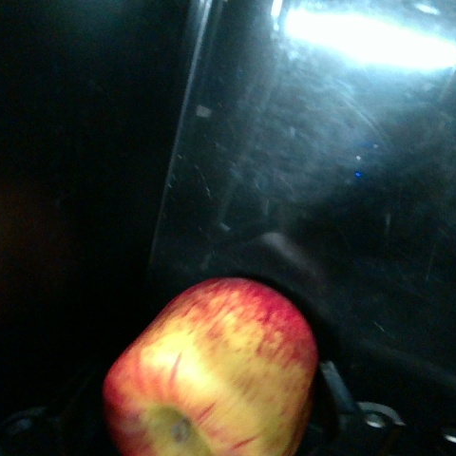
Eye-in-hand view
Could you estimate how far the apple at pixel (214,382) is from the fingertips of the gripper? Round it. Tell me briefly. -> Roughly 6 centimetres.
